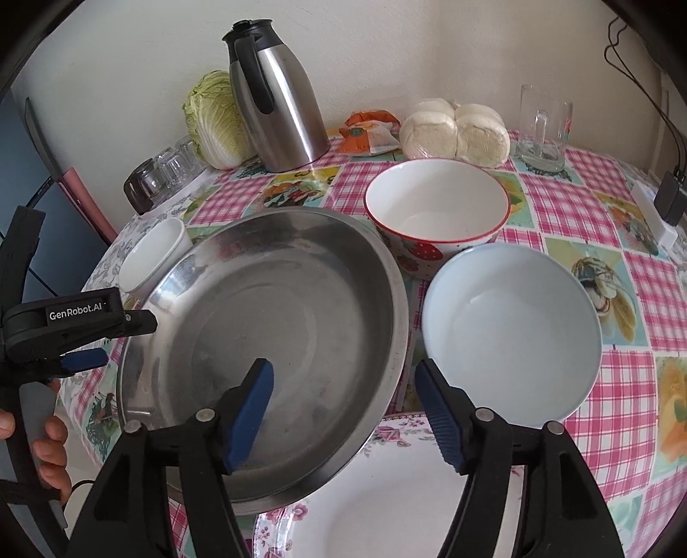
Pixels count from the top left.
Point to the cabbage. (Use "null" if it's out of view.) Answer: [215, 120]
Point to the orange packet. (Use "null" if it's out of view.) Answer: [365, 133]
How far is the spot at pixel [241, 375] from where the picture was taken? Measure in cm. Just the number. Answer: 17.0
is there a red-rimmed strawberry bowl here
Answer yes or no. Answer: yes
Could you estimate how far the spot at pixel [293, 429] is from the camera? Measure in cm. Just the number. Answer: 13.8
